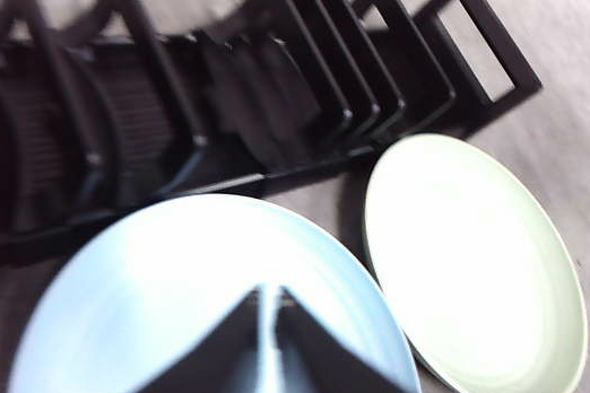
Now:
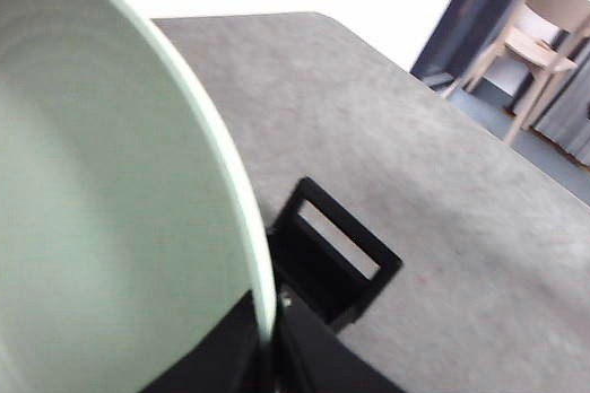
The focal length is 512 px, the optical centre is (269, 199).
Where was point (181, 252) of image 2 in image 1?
out of view
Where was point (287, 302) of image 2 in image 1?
on the gripper
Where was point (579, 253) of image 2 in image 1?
out of view
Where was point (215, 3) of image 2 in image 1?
out of view
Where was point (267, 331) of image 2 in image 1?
moved
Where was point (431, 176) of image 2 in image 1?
[568, 50]
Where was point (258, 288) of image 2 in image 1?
moved
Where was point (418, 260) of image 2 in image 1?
[534, 119]
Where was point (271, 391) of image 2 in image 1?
on the gripper
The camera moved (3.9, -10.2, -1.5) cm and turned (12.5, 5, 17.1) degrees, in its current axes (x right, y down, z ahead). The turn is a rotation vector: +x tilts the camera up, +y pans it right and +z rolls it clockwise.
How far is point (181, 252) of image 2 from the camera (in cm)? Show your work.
Same point in image 1: out of view, so can't triangulate
Estimated depth ≈ 16.0 cm
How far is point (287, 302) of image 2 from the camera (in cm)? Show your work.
Same point in image 1: it moves with the camera, so can't triangulate
Estimated depth ≈ 11.8 cm
